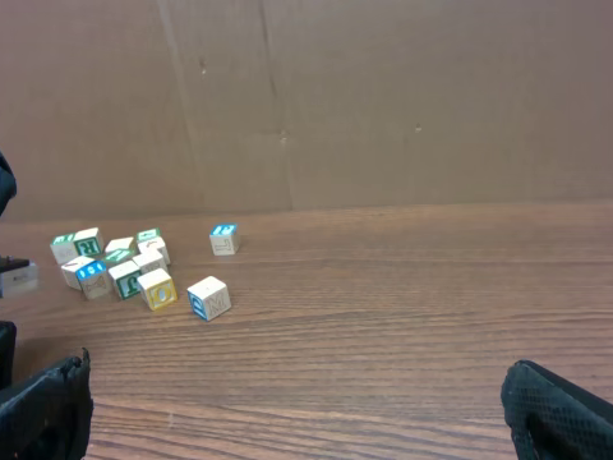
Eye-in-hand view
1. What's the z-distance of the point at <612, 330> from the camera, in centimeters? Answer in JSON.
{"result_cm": 34.0}
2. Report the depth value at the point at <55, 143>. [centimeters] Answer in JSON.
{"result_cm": 70.1}
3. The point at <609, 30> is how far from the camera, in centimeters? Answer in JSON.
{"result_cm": 47.9}
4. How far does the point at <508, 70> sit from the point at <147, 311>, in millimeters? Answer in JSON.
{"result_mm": 521}
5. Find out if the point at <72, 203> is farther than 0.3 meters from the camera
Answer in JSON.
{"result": true}
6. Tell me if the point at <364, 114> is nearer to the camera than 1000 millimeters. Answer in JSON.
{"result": true}
